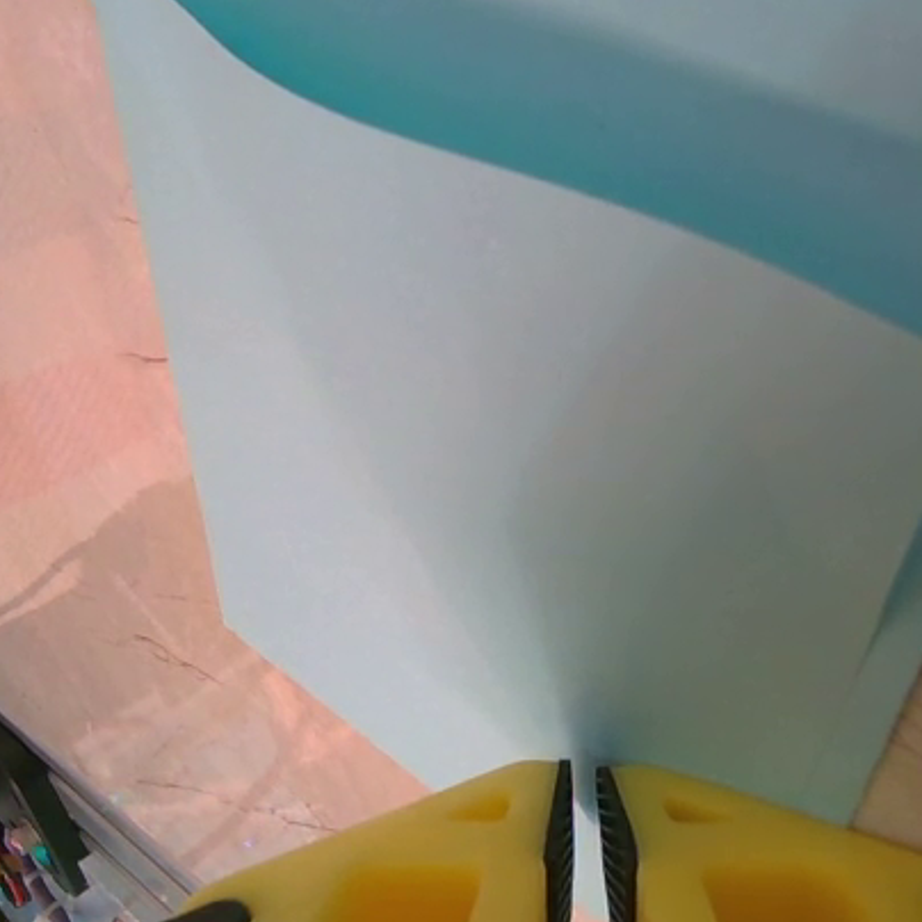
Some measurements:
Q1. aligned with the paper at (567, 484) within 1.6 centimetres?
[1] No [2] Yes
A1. [1] No

